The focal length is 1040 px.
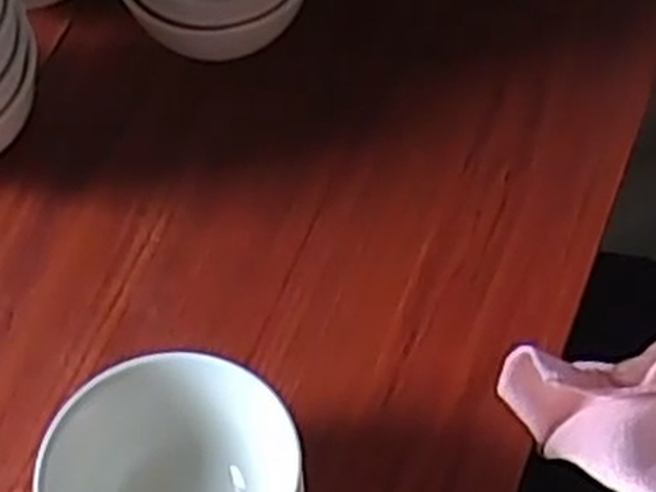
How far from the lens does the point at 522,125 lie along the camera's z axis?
1.750 ft

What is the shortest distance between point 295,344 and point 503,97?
17.4cm

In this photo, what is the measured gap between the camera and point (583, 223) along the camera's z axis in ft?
1.657

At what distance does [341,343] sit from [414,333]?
3.4 centimetres

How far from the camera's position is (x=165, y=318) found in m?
0.473

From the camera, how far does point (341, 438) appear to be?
1.480 feet

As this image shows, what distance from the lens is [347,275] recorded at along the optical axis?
0.490 metres

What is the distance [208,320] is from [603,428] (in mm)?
176

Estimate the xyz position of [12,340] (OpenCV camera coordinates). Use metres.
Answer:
(-0.146, 0.044, 0.469)

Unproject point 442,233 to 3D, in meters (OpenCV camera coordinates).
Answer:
(0.053, -0.005, 0.505)

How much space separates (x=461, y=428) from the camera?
459 mm

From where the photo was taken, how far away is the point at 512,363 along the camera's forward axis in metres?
0.448

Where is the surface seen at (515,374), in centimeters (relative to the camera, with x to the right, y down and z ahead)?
(7.9, 5.5, 44.9)

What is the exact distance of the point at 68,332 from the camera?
472 millimetres

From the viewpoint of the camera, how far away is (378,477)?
0.448 metres

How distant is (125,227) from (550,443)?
0.720ft

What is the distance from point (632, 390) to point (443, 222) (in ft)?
0.399

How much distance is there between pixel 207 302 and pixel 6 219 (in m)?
0.106
